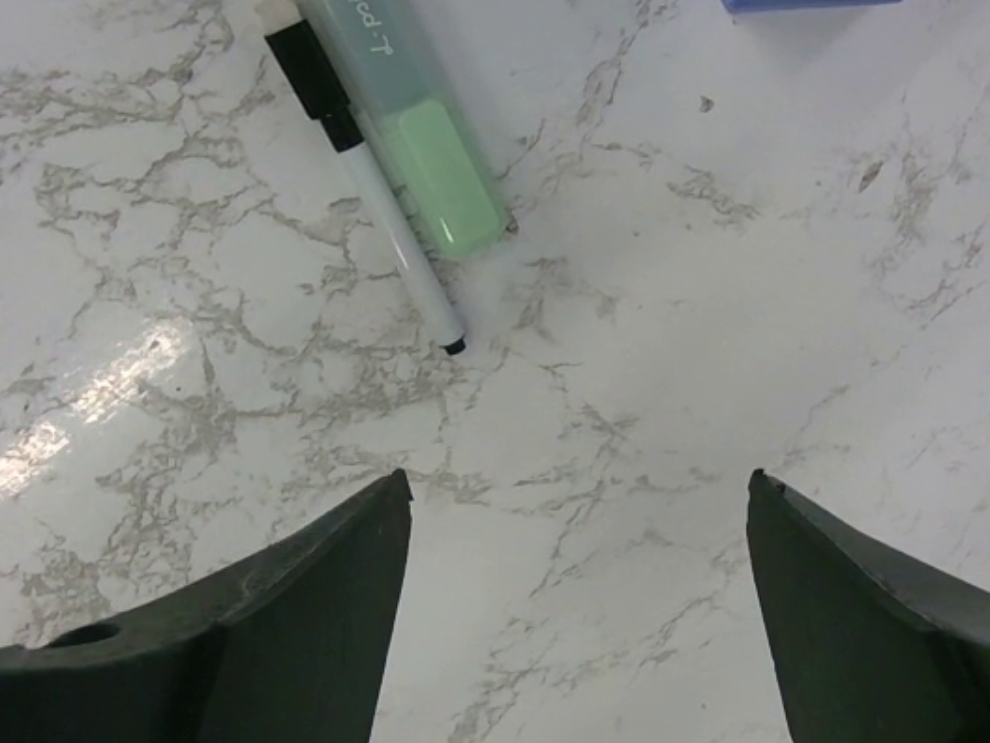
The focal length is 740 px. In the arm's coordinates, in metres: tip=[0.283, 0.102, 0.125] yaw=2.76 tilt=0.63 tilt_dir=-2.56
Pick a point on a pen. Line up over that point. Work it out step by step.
Pen: at (291, 38)
Spot straight below the gripper: (453, 351)
Offset right in the image ≈ -0.038 m
Offset up in the image ≈ 0.092 m
Image right, in the arm's axes = (cos(yaw), sin(yaw)) = (cos(2.76), sin(2.76)) = (-0.928, 0.372)
Image up, in the arm's axes = (-sin(yaw), cos(yaw)) = (-0.372, -0.928)
Move = offset right × image right + offset up × image up = -0.038 × (-0.928, 0.372) + 0.092 × (-0.372, -0.928) = (0.001, -0.100) m
Goal = tip + move = (0.283, 0.102) + (0.001, -0.100) = (0.284, 0.002) m
Distance to move = √(0.001² + (-0.100)²) = 0.100 m
Lined up before the move (within 0.02 m)? 0.100 ≥ 0.02, so no
